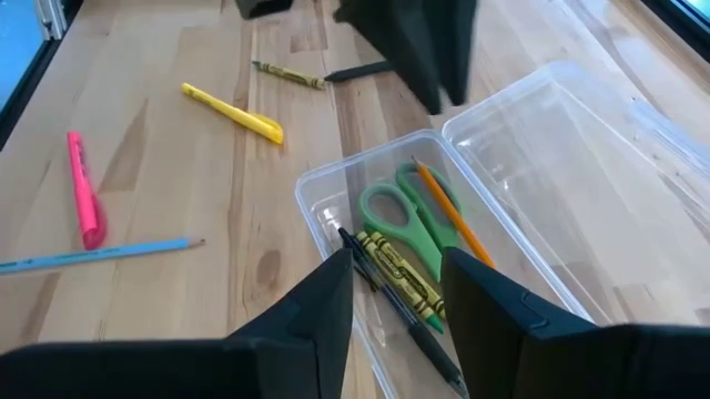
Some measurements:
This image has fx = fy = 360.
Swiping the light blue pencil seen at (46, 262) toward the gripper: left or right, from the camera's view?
Right
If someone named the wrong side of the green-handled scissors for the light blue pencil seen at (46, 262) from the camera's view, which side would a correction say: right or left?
Left
